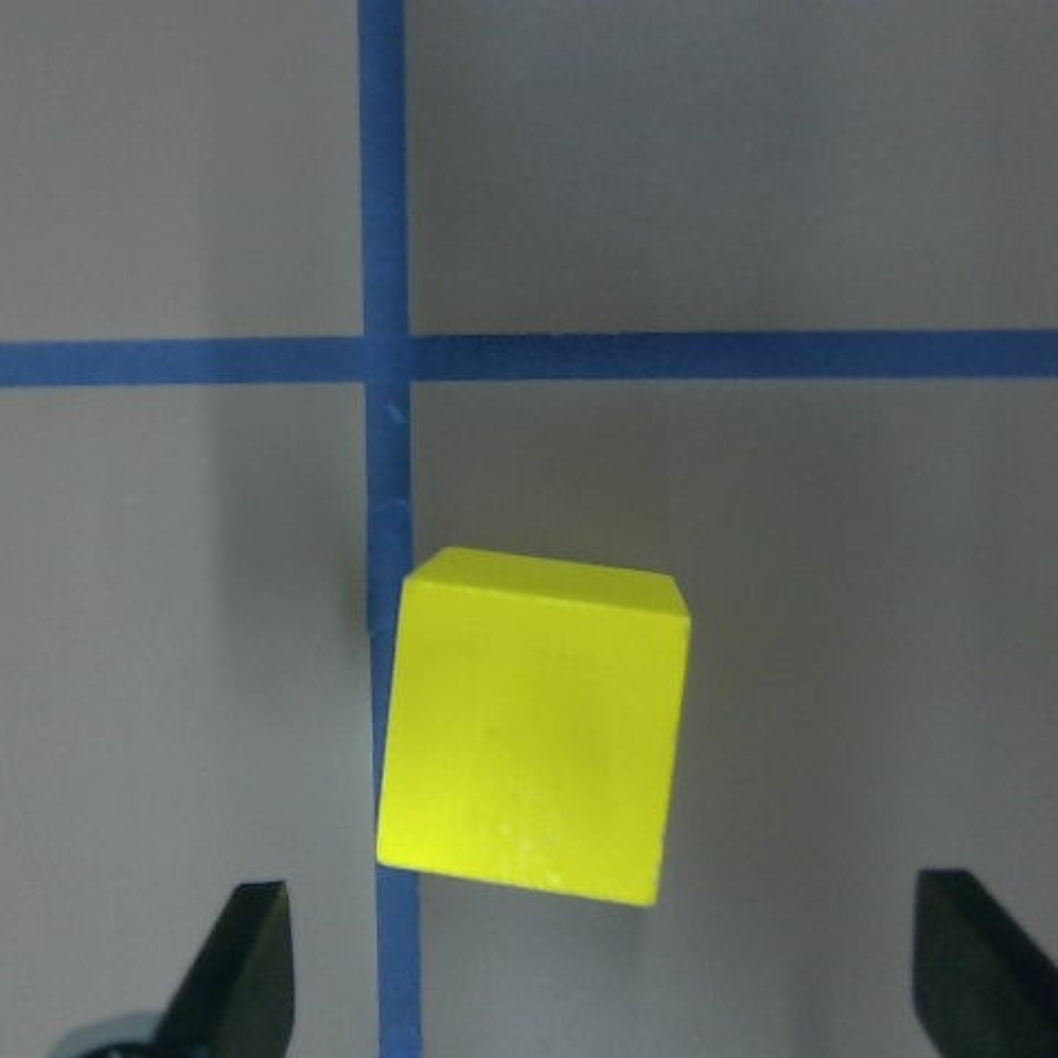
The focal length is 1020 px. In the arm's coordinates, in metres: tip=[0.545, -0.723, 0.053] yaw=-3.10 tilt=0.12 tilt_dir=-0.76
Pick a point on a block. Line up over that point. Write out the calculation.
Block: pixel (538, 666)
Spot straight below the gripper: (597, 871)
Gap right in the picture: about -0.009 m
Gap up in the picture: about 0.035 m
Picture right, in the arm's axes = (cos(yaw), sin(yaw)) = (cos(-3.10), sin(-3.10)) = (-0.999, -0.042)
Picture up, in the arm's axes = (-sin(yaw), cos(yaw)) = (0.042, -0.999)
Move = gap right * picture right + gap up * picture up = -0.009 * (-0.999, -0.042) + 0.035 * (0.042, -0.999) = (0.010, -0.035) m
Goal = tip + move = (0.545, -0.723) + (0.010, -0.035) = (0.555, -0.758) m
Distance to move = sqrt(0.010^2 + (-0.035)^2) = 0.036 m
Already lined up (within 0.02 m)? 0.036 >= 0.02, so no
